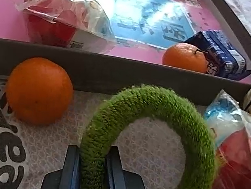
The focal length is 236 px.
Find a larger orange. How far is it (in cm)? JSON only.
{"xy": [39, 90], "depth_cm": 12.4}
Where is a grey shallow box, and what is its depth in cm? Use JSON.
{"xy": [60, 63], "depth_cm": 14.4}
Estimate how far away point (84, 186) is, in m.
0.111
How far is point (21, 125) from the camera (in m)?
0.136
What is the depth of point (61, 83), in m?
0.132
